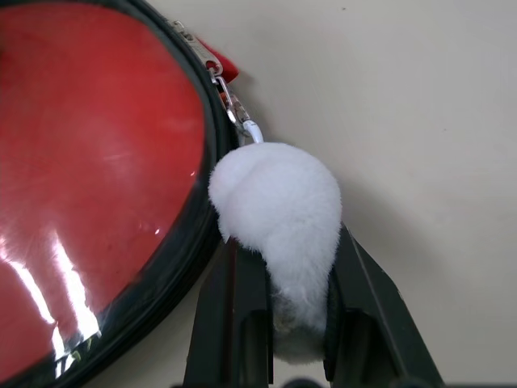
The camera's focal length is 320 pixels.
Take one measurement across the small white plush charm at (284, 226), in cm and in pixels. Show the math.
Physical span ≈ 5.0 cm
Endpoints: (258, 143), (322, 343)
Span in the image = √((322 - 258)² + (343 - 143)²) = 210 px
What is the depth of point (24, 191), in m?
0.125
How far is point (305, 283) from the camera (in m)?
0.062
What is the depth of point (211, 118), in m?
0.117
